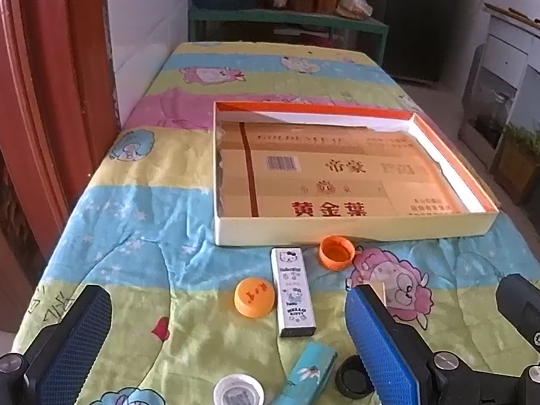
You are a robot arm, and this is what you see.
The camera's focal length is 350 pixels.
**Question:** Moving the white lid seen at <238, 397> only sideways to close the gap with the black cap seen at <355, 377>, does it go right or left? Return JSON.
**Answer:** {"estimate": "right"}

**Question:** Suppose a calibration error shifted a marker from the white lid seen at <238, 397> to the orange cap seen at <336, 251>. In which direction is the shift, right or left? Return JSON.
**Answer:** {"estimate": "right"}

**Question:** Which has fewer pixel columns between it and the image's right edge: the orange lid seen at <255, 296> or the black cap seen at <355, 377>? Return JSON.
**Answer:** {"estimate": "the black cap"}

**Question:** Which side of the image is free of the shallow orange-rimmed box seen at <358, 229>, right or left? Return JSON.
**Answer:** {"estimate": "left"}

